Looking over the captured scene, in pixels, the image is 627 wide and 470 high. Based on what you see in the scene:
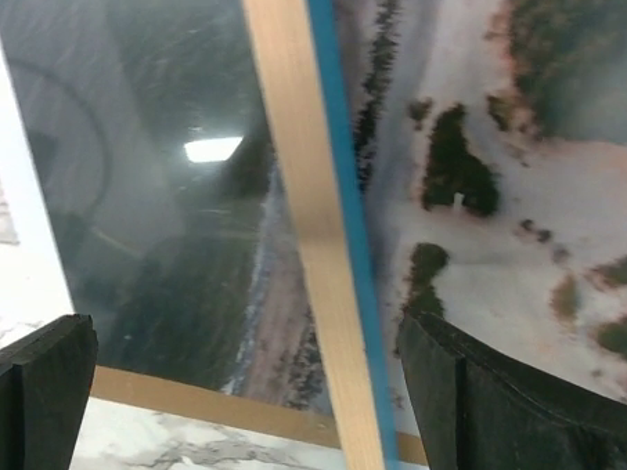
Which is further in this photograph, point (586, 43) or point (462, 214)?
point (462, 214)

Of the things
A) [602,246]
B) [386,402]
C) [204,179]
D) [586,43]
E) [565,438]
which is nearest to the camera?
[565,438]

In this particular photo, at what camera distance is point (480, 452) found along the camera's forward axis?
0.322 ft

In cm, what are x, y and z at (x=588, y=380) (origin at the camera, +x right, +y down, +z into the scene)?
(8.9, 4.7, 18.0)

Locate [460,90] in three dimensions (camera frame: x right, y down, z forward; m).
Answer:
(0.038, -0.037, 0.145)

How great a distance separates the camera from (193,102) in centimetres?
16.5

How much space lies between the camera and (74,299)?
0.222m

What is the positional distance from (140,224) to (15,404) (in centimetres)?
10.2

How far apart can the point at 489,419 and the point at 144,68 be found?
0.443 ft

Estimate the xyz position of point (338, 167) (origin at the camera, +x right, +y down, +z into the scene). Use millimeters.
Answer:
(7, -18, 152)

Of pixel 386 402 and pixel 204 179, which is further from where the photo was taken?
pixel 386 402

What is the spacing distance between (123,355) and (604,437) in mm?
205

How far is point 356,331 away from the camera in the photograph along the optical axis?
0.174 m

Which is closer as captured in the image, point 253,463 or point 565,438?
point 565,438

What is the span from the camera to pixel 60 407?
4.64 inches

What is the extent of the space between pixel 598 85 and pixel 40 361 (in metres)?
0.143

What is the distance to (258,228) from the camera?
18.2cm

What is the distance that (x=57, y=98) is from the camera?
0.577ft

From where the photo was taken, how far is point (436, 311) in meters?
0.181

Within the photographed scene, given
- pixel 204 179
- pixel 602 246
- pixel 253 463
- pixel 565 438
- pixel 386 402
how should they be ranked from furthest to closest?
pixel 253 463, pixel 386 402, pixel 204 179, pixel 602 246, pixel 565 438

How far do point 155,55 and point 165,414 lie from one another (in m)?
0.172

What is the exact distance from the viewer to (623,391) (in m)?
0.179

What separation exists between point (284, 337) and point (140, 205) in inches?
2.83
